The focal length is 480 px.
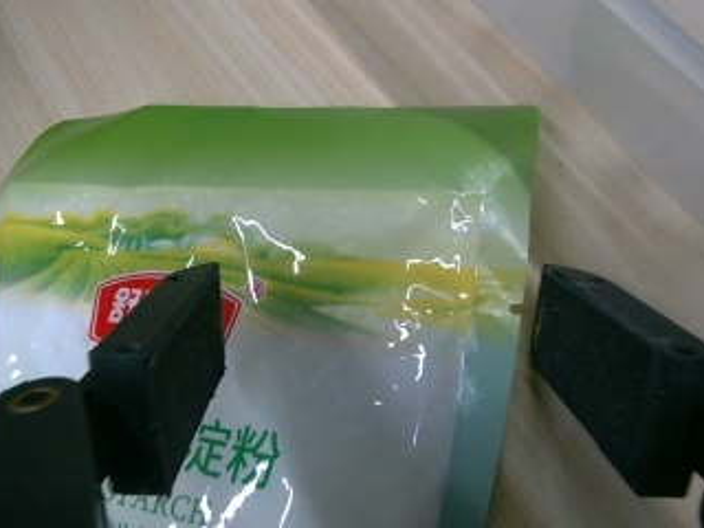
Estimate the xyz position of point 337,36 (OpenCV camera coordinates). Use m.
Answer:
(-0.004, -0.065, 0.136)

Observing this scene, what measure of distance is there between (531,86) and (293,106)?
64 millimetres

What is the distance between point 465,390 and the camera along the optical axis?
0.318 ft

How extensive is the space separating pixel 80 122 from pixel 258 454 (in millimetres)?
126

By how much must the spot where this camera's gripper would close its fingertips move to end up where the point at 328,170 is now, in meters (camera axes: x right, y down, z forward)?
(-0.011, -0.031, 0.000)

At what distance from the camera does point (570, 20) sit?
0.118 m

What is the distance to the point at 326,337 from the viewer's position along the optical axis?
10.3cm

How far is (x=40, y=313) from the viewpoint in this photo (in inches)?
4.74

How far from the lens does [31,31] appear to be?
17.5 centimetres

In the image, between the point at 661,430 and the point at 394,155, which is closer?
the point at 661,430

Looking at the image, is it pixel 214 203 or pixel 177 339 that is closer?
pixel 177 339

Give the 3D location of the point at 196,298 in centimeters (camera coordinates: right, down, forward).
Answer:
(-2.6, 0.6, 8.0)

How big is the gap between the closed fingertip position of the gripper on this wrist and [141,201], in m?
0.067

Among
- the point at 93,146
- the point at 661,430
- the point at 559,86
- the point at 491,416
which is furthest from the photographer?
the point at 93,146

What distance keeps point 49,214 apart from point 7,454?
0.099 metres

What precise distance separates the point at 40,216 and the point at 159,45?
0.224ft

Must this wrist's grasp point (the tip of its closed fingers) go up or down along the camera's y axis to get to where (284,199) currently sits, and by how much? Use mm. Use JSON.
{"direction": "up", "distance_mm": 24}

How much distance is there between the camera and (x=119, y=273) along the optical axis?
0.391 feet

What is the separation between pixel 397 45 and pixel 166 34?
0.079 metres

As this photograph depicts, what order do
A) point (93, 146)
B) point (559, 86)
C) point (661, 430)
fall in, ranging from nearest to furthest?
point (661, 430) < point (559, 86) < point (93, 146)

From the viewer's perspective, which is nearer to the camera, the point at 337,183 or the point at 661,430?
the point at 661,430

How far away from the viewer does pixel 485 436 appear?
0.312 ft

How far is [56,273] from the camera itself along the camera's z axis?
4.87 inches

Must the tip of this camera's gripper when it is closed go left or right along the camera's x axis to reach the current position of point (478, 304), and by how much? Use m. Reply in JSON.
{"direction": "right", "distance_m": 0.021}

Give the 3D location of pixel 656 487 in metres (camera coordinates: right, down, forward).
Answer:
(0.043, 0.032, 0.069)

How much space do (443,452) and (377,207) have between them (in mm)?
53

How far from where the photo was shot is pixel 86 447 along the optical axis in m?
0.053
